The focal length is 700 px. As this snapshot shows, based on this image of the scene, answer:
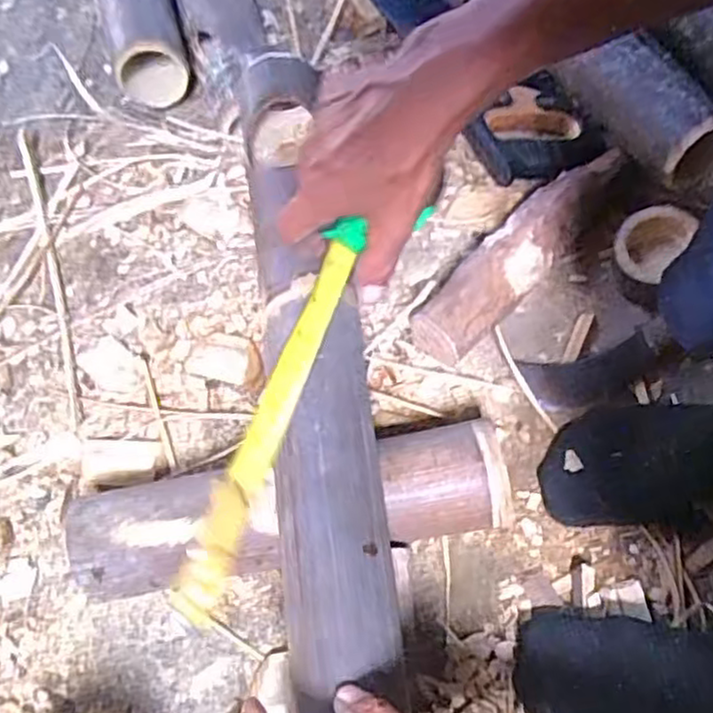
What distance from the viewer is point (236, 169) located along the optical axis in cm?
66.8

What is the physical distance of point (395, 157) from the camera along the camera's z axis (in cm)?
40.9

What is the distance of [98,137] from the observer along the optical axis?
2.335 feet

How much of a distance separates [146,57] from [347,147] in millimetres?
340

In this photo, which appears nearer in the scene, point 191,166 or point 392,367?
point 392,367

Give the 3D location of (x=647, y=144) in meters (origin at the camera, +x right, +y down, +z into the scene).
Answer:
(0.240, -0.171, 0.581)

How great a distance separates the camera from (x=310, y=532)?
0.427 m

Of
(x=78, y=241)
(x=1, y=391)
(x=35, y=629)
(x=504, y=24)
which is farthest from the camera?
(x=78, y=241)

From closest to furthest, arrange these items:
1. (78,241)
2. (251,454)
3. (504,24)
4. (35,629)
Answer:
(504,24) < (251,454) < (35,629) < (78,241)

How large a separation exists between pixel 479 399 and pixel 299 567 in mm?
226

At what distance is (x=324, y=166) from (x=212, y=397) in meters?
0.231

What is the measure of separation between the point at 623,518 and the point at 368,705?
26.4 cm

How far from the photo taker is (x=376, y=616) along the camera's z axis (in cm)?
40.7

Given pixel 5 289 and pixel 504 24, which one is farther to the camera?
pixel 5 289

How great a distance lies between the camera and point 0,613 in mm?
511

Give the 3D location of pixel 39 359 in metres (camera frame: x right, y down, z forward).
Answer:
(-0.259, 0.006, 0.610)

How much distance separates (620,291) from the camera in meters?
0.587

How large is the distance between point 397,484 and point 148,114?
44.0 cm

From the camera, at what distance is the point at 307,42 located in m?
0.765

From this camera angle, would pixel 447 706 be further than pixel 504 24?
Yes

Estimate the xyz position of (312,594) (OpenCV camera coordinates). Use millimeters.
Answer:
(-26, 144, 411)

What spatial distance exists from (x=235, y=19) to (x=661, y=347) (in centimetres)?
47.0

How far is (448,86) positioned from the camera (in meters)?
0.389
